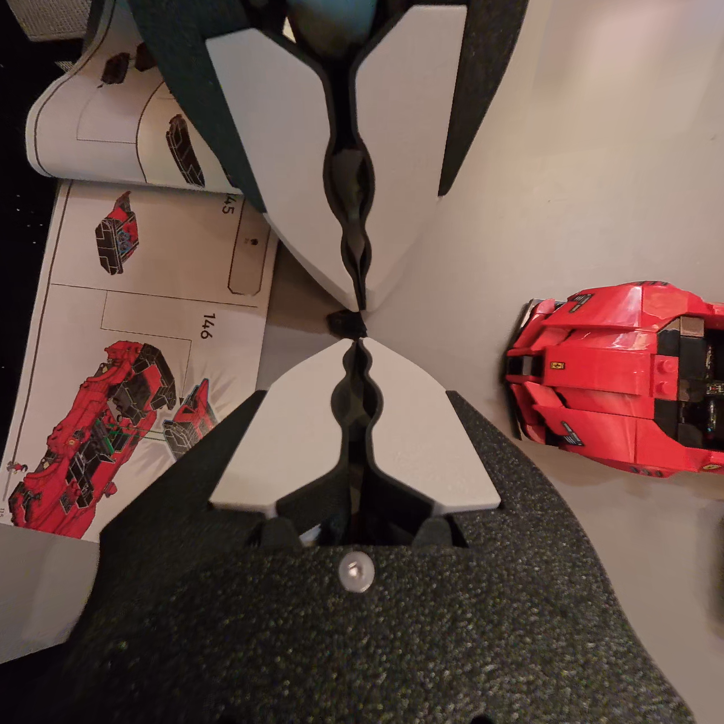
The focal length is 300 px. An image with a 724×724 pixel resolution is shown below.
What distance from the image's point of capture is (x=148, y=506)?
0.206 ft

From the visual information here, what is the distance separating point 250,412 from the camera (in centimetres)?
8.7

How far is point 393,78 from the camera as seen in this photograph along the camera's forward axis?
3.07 inches

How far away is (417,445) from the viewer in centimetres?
7.7

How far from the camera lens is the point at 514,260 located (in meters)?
0.145

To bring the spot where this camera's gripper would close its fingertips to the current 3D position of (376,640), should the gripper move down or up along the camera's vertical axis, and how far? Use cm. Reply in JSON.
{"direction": "down", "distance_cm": 4.8}

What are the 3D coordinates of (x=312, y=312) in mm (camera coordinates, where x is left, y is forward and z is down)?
(25, 151, -24)

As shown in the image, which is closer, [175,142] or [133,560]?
[133,560]

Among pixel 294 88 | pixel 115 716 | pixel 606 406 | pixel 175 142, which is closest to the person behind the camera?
pixel 115 716

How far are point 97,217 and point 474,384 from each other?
21.3 centimetres

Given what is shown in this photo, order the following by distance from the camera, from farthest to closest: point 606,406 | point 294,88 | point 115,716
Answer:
1. point 606,406
2. point 294,88
3. point 115,716

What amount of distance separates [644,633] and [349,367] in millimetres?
161

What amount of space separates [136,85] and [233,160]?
12.0 cm

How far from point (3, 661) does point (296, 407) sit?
207mm

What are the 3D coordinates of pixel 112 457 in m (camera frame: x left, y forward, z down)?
(0.123, 0.150, 0.047)

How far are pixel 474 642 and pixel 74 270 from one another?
8.78 inches

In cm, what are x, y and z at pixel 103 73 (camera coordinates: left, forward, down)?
(13.2, 15.5, -14.8)

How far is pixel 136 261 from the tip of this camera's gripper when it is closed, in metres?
0.124

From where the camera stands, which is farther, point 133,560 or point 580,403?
point 580,403

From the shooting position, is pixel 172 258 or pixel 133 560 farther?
pixel 172 258

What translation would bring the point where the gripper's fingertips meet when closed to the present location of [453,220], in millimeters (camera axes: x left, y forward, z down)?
(-46, 5, -61)

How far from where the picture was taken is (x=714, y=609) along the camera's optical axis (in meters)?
0.122

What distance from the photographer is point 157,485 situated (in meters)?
0.067

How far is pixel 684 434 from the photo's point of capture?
0.109 metres

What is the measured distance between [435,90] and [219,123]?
5.9 cm

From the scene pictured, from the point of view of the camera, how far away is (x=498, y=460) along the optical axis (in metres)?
0.074

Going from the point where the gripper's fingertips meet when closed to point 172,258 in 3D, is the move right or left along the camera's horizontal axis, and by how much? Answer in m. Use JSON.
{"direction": "left", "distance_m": 0.096}
